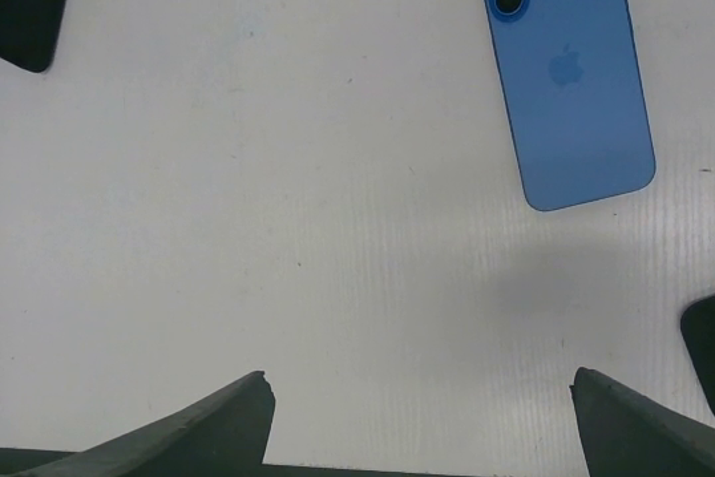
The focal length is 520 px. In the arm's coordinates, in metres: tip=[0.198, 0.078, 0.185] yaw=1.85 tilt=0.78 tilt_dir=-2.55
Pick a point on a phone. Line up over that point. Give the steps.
Phone: at (562, 44)
Spot straight below the gripper: (509, 305)
Offset right in the image ≈ 0.028 m
Offset up in the image ≈ 0.143 m
Image right, in the arm's axes = (cos(yaw), sin(yaw)) = (cos(1.85), sin(1.85)) = (-0.276, 0.961)
Image up, in the arm's axes = (-sin(yaw), cos(yaw)) = (-0.961, -0.276)
Move = offset right × image right + offset up × image up = 0.028 × (-0.276, 0.961) + 0.143 × (-0.961, -0.276) = (-0.145, -0.013) m
New position = tip + move = (0.198, 0.078) + (-0.145, -0.013) = (0.053, 0.065) m
Length of the move = √((-0.145)² + (-0.013)²) = 0.146 m
Lined up already (within 0.02 m)? 0.146 ≥ 0.02, so no
